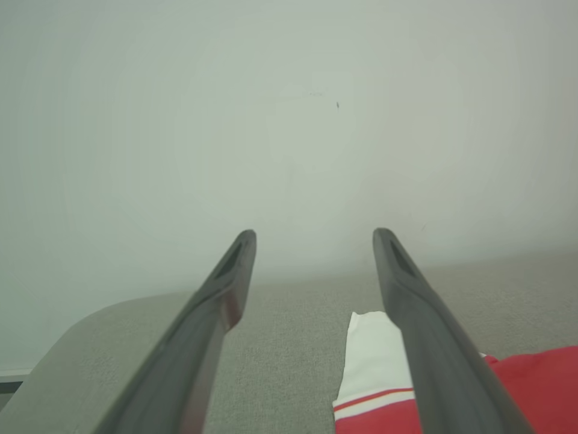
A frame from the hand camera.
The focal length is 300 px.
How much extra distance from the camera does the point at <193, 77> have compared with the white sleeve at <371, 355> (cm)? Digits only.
18.0
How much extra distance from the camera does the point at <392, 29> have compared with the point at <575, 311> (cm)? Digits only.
14.3
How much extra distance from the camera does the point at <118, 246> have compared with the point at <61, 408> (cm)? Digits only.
27.1
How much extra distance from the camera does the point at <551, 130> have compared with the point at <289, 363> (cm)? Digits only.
23.4
